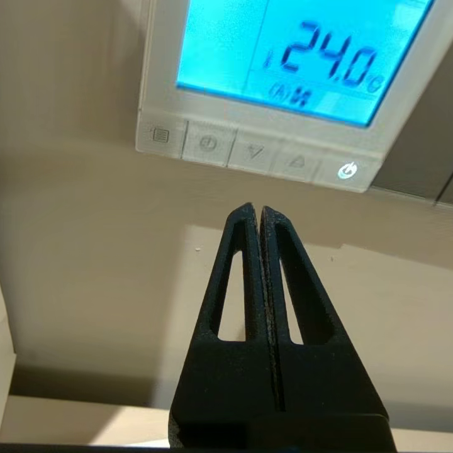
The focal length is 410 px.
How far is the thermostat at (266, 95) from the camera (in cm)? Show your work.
Actual size ~ 9.0 cm
Endpoints: (140, 95), (419, 95)
Size in the image = 419 - 140 = 279 px
Distance = focal length * actual size / size in the image = 410 * 9.0 / 279 = 13.2 cm
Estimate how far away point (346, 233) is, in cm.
19.5
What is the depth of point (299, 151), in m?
0.144
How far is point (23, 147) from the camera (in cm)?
16.0
